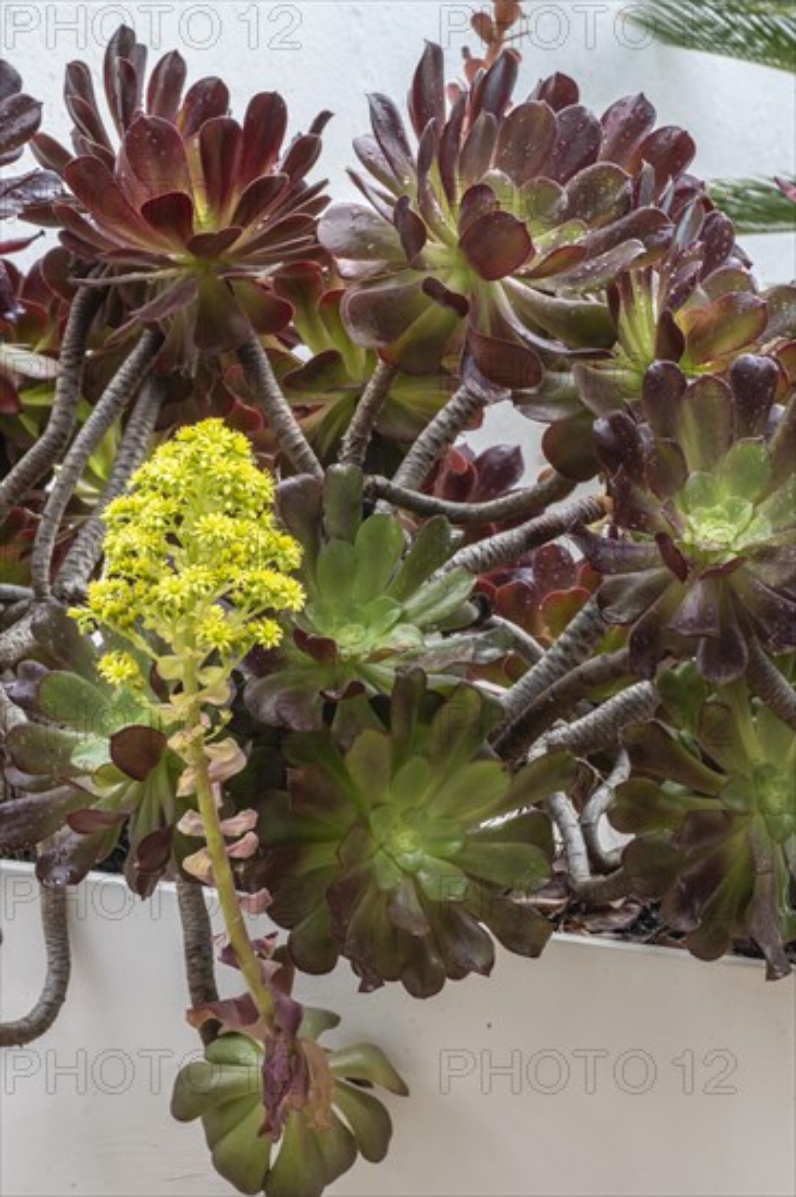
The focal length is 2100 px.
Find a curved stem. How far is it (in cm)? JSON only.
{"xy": [225, 865], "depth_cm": 107.5}
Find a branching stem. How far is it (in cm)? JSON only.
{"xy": [85, 451], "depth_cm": 127.0}
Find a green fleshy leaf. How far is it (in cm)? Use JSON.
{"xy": [423, 558], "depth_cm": 118.0}
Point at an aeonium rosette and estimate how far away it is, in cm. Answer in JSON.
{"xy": [499, 220], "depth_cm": 110.6}
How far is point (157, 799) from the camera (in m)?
1.15
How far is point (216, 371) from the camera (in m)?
1.36
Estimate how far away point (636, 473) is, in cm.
109.2
